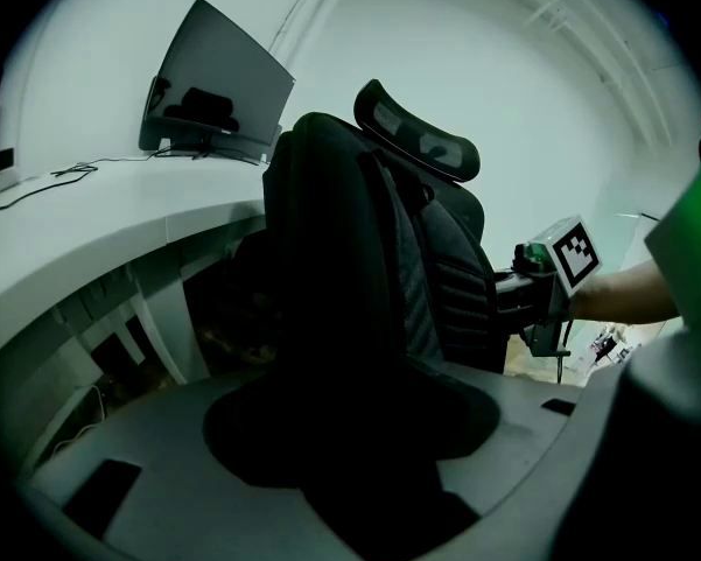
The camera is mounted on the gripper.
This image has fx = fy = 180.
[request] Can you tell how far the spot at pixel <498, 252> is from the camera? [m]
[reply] roughly 1.351 meters
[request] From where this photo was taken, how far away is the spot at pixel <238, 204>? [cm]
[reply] roughly 16.2 centimeters
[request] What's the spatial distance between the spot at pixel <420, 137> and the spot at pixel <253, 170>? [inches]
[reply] roughly 19.5 inches
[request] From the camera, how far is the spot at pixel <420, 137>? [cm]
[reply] roughly 35.8 centimeters
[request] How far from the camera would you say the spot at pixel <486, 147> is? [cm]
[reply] roughly 97.1 centimeters
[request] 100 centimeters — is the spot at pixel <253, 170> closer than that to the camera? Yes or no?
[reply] yes
